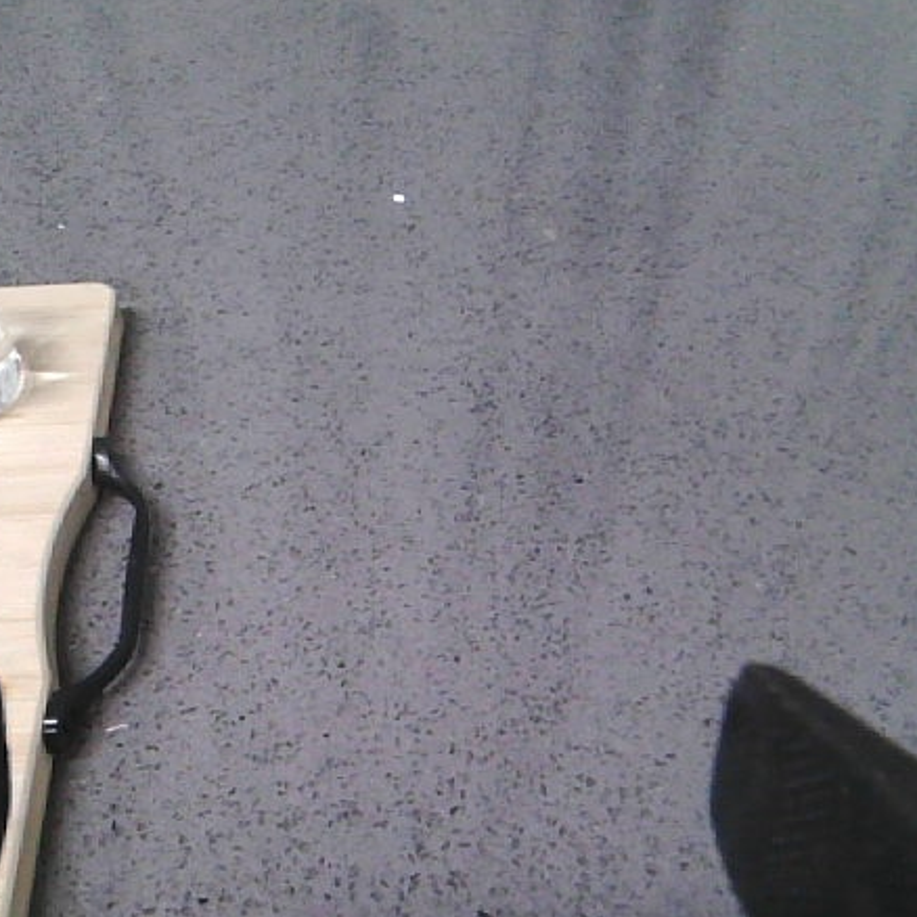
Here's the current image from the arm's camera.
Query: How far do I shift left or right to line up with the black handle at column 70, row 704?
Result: 86 millimetres left
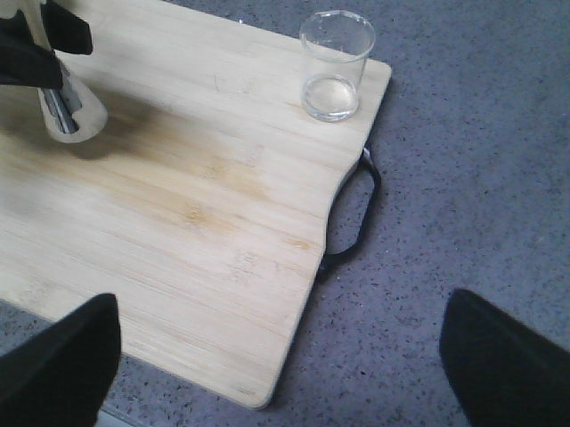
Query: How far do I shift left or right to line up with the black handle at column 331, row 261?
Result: 28 millimetres right
